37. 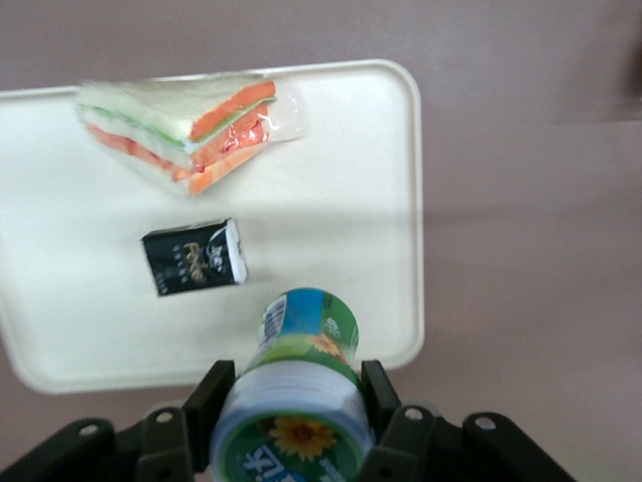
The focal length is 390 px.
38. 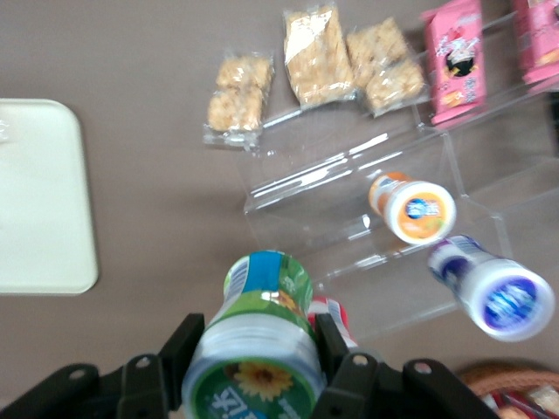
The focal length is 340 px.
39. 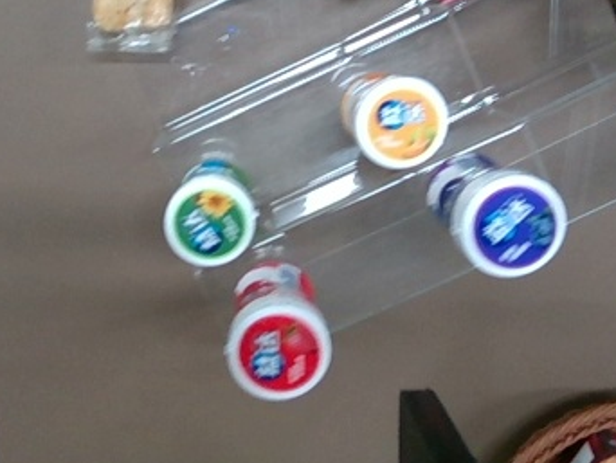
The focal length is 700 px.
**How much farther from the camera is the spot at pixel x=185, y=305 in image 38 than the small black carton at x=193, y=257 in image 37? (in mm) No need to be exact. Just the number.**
182

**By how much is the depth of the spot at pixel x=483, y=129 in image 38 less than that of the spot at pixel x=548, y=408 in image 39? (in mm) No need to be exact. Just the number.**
233

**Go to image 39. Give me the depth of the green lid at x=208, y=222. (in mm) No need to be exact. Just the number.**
423

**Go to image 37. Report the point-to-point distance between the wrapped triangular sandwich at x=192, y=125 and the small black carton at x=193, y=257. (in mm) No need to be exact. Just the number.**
123

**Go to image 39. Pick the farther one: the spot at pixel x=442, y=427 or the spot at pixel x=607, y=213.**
spot at pixel x=607, y=213

